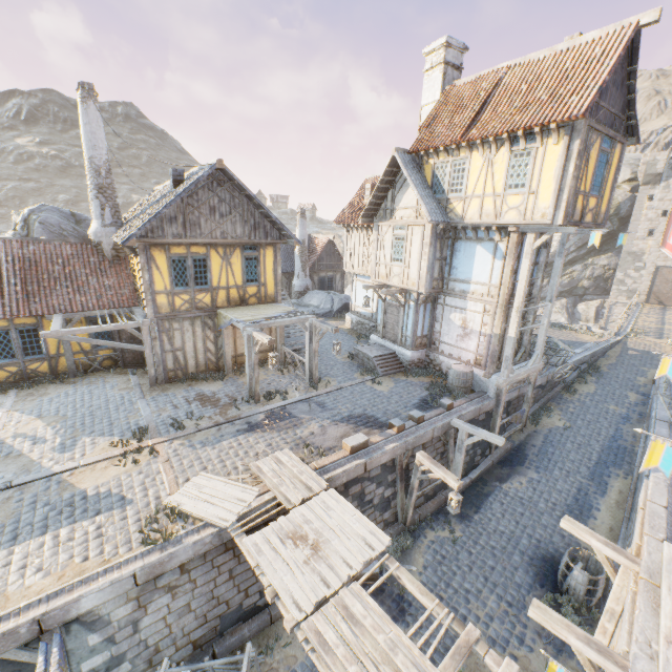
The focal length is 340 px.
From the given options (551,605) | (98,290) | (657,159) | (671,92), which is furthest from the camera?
(671,92)

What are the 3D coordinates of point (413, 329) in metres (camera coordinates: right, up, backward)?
(3.72, 0.33, -16.20)

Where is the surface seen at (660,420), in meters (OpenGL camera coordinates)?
(12.17, -3.16, -12.58)

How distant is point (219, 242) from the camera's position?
14.0 meters

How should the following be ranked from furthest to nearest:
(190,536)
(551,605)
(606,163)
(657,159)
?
(657,159)
(606,163)
(551,605)
(190,536)

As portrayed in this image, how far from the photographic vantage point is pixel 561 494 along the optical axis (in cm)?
1302

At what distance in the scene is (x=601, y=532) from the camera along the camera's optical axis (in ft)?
37.9

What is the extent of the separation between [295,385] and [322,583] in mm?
8932

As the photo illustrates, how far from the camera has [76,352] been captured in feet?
48.7

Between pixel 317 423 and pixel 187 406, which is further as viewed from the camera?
pixel 187 406

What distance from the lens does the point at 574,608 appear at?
368 inches

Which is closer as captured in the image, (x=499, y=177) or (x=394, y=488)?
(x=394, y=488)

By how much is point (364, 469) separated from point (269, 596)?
458 cm

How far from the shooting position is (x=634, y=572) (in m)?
6.94

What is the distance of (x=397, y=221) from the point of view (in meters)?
16.2

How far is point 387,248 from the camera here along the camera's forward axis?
1678 centimetres

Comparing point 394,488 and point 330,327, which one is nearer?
point 394,488

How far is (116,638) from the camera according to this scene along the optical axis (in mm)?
6773

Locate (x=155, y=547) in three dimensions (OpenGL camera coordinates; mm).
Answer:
(-3800, -4464, -7090)

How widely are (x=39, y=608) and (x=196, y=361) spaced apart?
32.3ft

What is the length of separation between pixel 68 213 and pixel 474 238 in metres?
24.8

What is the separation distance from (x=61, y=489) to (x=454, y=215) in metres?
15.8

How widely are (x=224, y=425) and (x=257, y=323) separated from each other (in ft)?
12.7
